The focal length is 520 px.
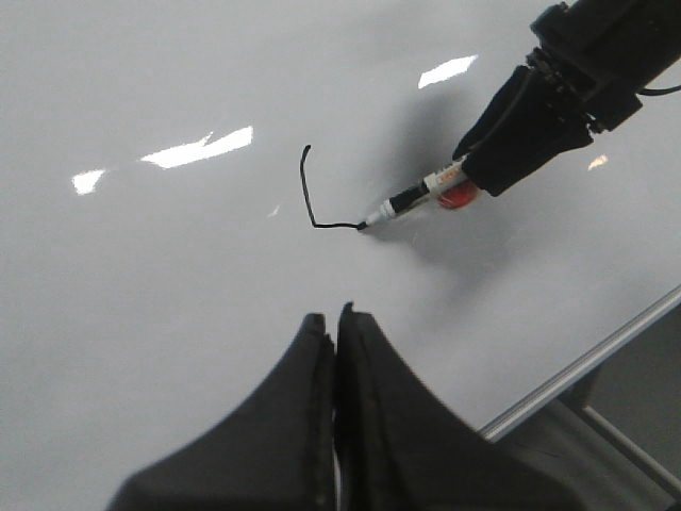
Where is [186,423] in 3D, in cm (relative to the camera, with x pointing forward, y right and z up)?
(31.8, -9.4, -11.6)

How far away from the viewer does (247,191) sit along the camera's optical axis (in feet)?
1.092

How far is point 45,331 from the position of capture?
0.925ft

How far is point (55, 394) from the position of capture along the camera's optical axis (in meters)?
0.285

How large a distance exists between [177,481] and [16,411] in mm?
277

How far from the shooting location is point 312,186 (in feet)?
1.153

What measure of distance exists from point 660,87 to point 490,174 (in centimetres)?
28.2

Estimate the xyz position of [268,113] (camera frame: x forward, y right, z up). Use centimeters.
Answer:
(33.9, -4.7, 7.7)

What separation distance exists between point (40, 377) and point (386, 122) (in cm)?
26.7

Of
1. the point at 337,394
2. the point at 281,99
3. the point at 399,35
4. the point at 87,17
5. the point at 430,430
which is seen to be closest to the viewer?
the point at 430,430

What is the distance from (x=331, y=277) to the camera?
36.0cm

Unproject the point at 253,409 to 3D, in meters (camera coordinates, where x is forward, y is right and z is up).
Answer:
(0.080, -0.013, -0.027)

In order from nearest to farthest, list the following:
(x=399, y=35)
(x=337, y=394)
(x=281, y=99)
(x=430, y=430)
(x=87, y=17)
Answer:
1. (x=430, y=430)
2. (x=337, y=394)
3. (x=87, y=17)
4. (x=281, y=99)
5. (x=399, y=35)

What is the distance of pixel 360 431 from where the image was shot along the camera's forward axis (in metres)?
0.082

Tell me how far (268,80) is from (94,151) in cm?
11.5

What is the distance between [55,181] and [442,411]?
271mm

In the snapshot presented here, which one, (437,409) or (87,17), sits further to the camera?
(87,17)

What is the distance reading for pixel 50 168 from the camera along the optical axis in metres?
0.283

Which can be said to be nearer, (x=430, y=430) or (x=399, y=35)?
(x=430, y=430)

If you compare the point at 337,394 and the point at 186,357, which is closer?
the point at 337,394

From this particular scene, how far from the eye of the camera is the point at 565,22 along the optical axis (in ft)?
0.962

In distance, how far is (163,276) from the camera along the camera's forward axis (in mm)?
310

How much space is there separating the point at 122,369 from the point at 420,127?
0.848 feet
